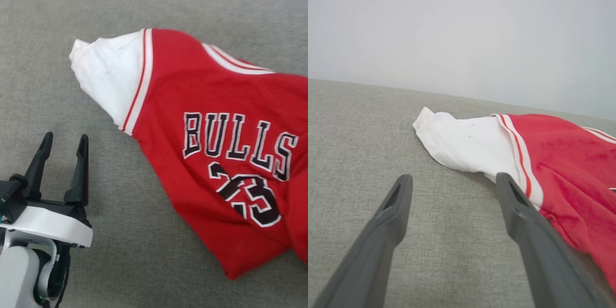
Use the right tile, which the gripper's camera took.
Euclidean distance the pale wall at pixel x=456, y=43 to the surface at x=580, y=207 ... 15.2 inches
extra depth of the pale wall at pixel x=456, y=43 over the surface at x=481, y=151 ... 8.4 inches
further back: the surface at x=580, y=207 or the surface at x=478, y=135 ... the surface at x=478, y=135
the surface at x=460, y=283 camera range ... 5.4 inches
